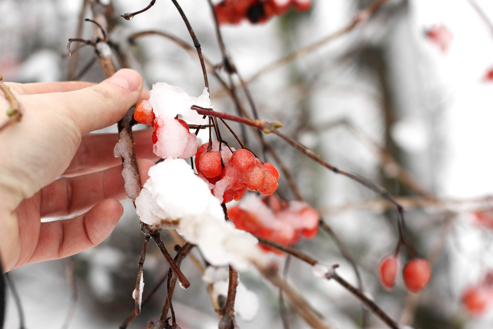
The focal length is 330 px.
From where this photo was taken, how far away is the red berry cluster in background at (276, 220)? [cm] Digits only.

15.4

